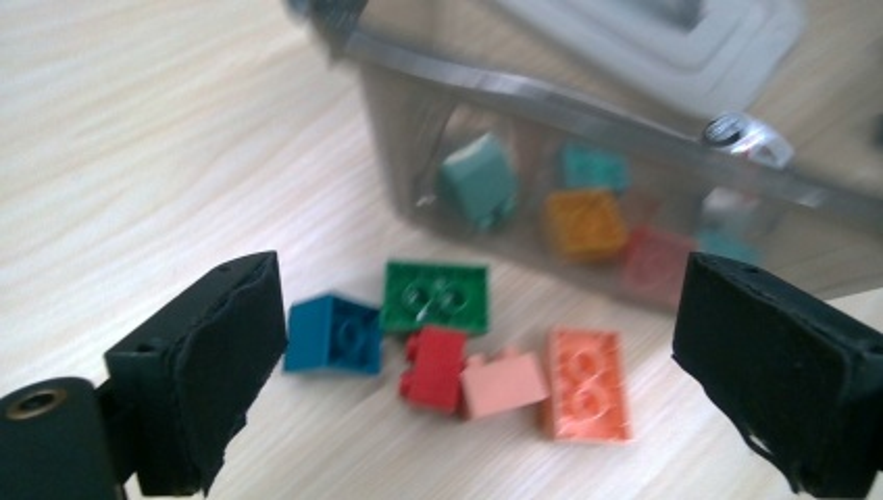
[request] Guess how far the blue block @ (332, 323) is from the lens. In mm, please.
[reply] about 198 millimetres
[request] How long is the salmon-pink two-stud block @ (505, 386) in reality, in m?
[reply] about 0.033 metres
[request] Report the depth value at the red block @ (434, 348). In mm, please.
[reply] about 187 millimetres
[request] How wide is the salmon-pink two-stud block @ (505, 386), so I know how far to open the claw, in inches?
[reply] about 0.8 inches
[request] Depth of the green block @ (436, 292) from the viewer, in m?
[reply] about 0.210 metres
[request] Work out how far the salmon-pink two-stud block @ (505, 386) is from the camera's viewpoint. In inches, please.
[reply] about 7.2 inches
